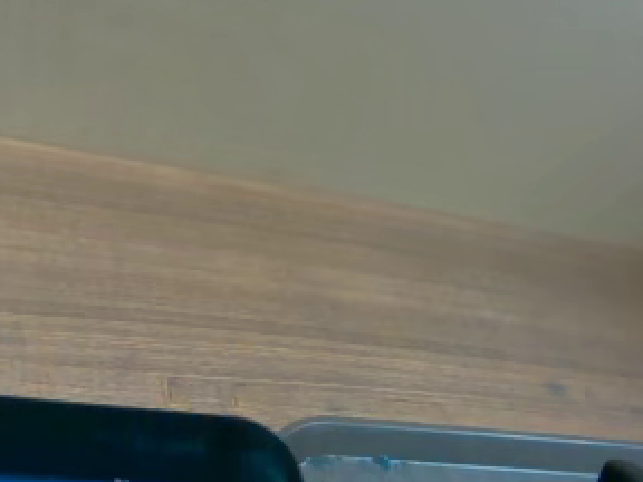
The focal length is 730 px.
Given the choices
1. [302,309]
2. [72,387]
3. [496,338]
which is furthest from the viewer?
[496,338]

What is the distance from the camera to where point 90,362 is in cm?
36.7

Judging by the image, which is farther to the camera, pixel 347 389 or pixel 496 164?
pixel 496 164

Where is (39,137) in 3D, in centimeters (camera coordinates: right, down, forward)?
(-23.3, -8.6, 57.4)

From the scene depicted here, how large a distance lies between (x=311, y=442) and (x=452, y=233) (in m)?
0.358

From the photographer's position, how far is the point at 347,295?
519mm

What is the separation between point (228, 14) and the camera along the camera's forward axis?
1.853 ft

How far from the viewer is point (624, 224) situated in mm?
793

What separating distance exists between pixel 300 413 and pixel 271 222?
224 mm

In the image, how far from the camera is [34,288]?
15.98 inches

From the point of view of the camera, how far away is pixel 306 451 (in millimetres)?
360

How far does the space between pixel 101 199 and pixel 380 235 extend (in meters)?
0.237

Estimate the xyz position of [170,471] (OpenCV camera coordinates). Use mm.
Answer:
(-66, 101, 309)

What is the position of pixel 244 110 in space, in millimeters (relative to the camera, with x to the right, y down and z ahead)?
(-67, -110, 611)

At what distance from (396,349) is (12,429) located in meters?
0.263

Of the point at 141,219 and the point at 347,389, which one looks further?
the point at 141,219

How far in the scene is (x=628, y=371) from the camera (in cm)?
55.8

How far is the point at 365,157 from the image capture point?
0.667 m

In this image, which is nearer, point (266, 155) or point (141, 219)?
point (141, 219)

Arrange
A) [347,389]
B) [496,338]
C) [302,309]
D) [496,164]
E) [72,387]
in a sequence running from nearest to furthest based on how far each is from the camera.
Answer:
1. [72,387]
2. [347,389]
3. [302,309]
4. [496,338]
5. [496,164]

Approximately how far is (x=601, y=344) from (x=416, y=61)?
0.892 feet

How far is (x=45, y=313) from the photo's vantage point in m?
0.389

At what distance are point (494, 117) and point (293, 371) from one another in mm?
363
